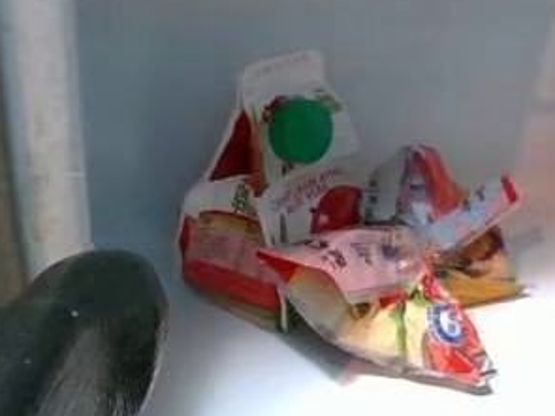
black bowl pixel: No black bowl in view
camera depth of the packets located at (392, 288): 320 millimeters
point-to-point distance the surface at (311, 292)–the surface at (522, 64): 221 millimeters
depth at the surface at (503, 174): 482 millimeters
